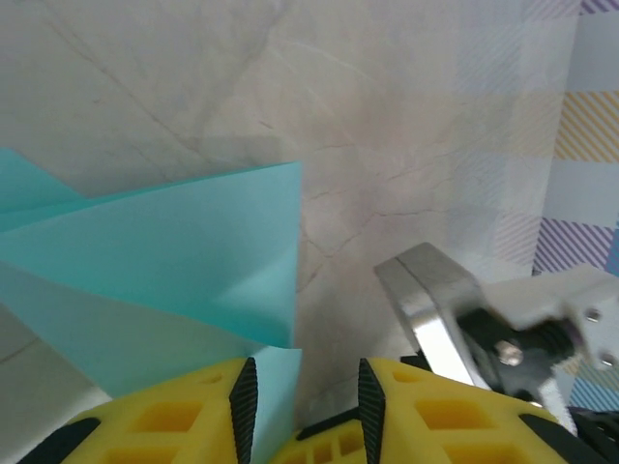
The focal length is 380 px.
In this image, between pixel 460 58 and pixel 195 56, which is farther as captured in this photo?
pixel 460 58

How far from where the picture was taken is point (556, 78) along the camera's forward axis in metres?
0.388

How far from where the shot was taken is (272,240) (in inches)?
4.71

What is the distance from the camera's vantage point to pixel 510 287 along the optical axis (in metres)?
0.105

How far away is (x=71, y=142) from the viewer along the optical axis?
3.01 inches

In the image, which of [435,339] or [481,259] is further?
[481,259]

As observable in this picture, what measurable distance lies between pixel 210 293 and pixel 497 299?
0.078 meters

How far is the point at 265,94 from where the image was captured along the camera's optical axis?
0.365 ft

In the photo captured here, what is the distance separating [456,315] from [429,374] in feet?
0.105

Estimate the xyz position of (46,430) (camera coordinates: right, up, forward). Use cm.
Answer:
(-5.8, -4.5, 8.5)

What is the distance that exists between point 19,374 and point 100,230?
0.035 m

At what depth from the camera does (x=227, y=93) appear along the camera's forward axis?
101mm

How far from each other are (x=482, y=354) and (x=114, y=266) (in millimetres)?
93

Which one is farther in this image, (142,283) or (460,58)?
(460,58)

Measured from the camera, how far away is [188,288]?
0.097m

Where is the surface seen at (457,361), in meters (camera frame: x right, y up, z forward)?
(0.043, -0.035, 0.105)

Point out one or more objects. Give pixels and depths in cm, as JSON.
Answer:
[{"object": "table", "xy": [406, 126], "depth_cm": 17.7}]

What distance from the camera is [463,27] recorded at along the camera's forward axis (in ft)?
0.660
